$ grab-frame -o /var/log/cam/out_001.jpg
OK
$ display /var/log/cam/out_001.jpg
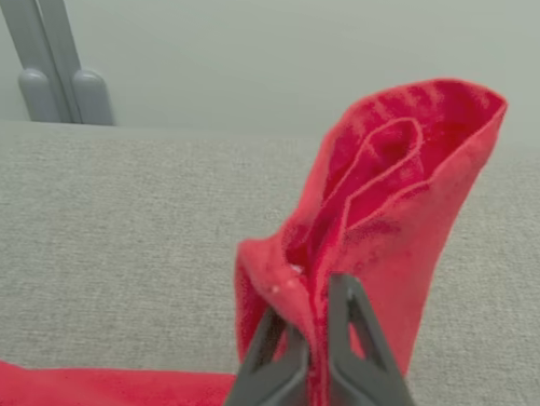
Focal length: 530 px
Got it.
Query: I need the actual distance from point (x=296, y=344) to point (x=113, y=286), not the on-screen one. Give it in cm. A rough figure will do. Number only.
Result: 21
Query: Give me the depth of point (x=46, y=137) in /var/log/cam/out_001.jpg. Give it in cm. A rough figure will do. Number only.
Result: 40
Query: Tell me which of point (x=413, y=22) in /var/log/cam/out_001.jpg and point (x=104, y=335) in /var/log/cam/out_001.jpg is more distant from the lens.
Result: point (x=413, y=22) in /var/log/cam/out_001.jpg
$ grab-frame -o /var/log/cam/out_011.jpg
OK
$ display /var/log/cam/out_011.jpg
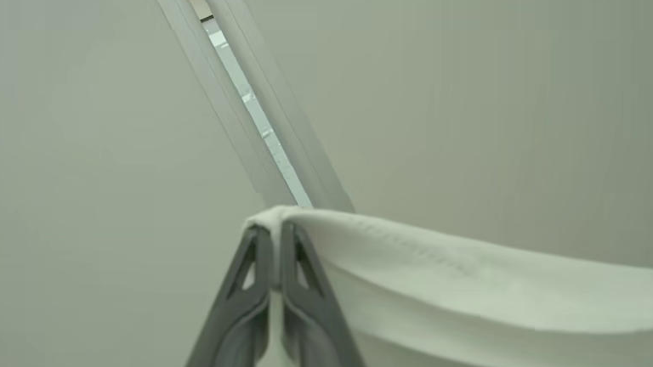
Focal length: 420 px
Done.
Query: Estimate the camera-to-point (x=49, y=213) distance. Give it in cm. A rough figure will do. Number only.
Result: 36
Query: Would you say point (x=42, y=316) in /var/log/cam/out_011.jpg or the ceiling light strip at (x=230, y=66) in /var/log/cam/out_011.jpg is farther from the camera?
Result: ceiling light strip at (x=230, y=66) in /var/log/cam/out_011.jpg
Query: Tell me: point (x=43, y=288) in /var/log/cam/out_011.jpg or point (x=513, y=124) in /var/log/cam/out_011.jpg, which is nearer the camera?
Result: point (x=43, y=288) in /var/log/cam/out_011.jpg
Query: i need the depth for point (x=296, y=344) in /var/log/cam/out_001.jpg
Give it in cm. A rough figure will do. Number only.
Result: 8
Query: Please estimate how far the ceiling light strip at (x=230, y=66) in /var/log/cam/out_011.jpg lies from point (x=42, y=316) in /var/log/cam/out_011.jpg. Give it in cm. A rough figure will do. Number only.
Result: 31
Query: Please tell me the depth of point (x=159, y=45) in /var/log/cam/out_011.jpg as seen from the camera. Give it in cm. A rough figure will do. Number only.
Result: 41
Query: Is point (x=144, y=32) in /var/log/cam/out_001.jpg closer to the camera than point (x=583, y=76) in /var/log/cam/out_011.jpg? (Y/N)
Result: N
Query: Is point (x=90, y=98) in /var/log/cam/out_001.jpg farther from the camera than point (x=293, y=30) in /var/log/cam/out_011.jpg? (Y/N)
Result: Y
